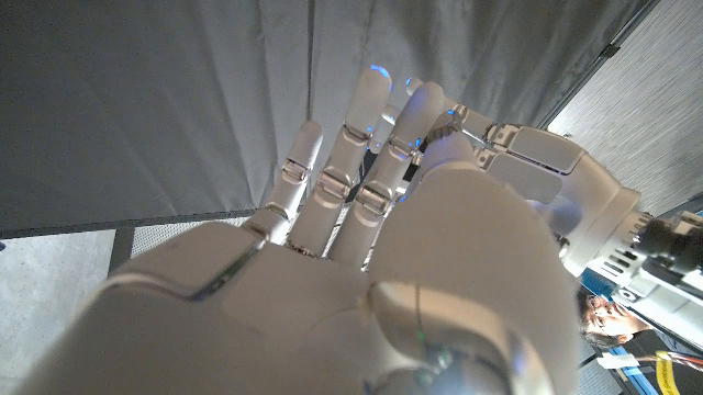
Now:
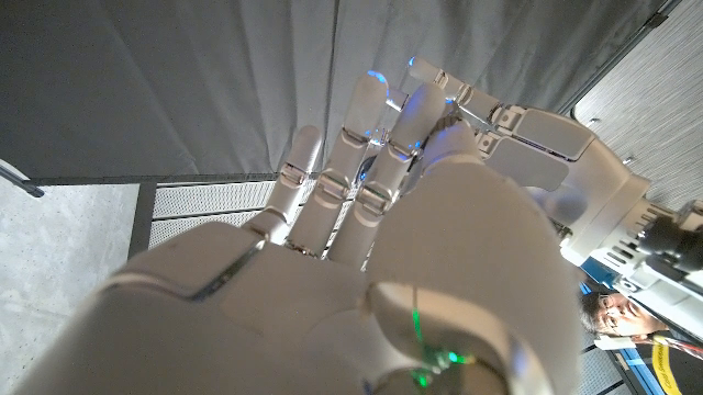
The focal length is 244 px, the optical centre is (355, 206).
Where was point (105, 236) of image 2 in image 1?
[77, 283]
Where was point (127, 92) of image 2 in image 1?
[97, 140]
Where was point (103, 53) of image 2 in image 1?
[70, 104]
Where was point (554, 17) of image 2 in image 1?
[517, 51]
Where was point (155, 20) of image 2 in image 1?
[125, 70]
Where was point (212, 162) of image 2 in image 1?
[191, 203]
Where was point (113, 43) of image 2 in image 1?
[81, 94]
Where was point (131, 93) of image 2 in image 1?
[101, 141]
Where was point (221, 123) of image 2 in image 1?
[198, 164]
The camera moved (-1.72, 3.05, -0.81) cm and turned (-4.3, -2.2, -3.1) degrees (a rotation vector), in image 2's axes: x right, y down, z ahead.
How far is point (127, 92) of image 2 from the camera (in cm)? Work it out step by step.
Same point in image 1: (97, 140)
Lens distortion: small, but non-square pixels can throw off triangulation
Estimated depth ≈ 49.7 cm
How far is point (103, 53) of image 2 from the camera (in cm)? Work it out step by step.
Same point in image 1: (70, 104)
Lens distortion: small, but non-square pixels can throw off triangulation
Estimated depth ≈ 43.4 cm
